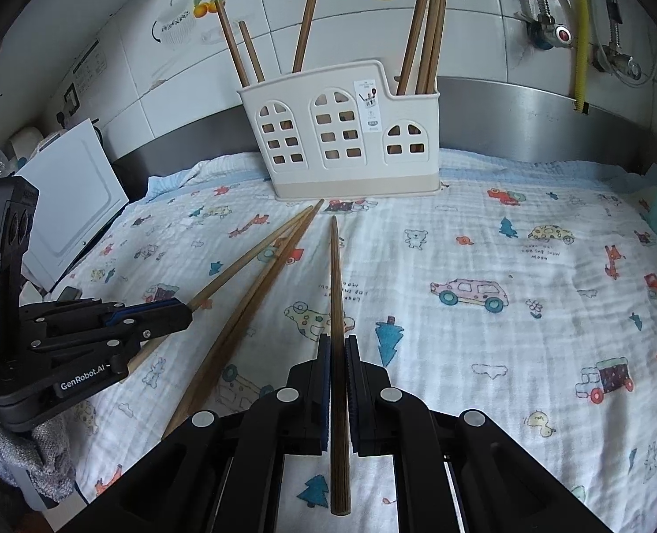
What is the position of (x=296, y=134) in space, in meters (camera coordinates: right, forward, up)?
(-0.032, 0.245, 0.131)

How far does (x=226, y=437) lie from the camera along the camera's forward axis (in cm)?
6.3

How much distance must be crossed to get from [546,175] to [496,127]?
94 mm

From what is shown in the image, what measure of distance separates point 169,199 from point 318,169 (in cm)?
32.6

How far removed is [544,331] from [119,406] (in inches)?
12.37

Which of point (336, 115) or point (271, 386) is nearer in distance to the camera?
point (271, 386)

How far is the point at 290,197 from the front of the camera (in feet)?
1.004

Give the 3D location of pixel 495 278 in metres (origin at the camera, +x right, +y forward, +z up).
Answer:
(0.121, 0.169, -0.008)

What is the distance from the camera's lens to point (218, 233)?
28.5 cm

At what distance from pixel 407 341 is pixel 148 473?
0.144 meters

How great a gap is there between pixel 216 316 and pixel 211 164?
0.322m

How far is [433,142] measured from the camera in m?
0.226

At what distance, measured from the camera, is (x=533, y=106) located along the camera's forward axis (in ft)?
0.779

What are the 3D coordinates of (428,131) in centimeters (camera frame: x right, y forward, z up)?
(9.2, 21.8, 12.6)

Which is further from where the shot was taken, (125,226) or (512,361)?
(125,226)

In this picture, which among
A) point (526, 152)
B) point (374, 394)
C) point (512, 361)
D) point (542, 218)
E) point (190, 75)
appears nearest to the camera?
point (374, 394)

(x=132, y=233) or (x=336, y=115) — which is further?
(x=132, y=233)

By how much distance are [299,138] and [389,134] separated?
0.087m

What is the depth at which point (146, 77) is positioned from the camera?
0.349 m

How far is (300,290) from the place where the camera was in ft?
0.658

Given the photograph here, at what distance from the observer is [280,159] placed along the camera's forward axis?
27.5cm

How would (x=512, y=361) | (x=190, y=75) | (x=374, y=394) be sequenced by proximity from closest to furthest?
(x=374, y=394) → (x=512, y=361) → (x=190, y=75)

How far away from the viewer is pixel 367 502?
9.1 centimetres
